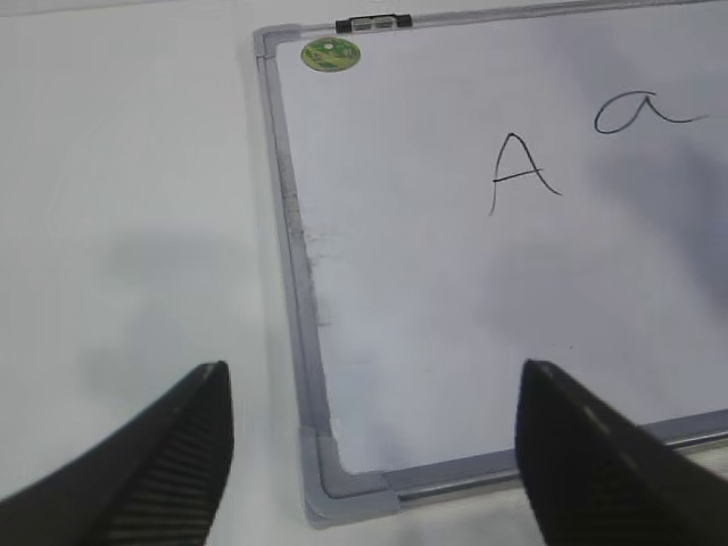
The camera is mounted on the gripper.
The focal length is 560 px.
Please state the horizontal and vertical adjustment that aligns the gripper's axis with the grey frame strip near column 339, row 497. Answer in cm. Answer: left: 1.6 cm; down: 14.3 cm
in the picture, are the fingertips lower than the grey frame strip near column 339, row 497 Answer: no
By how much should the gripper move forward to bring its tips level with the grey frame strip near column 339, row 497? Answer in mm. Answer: around 119 mm
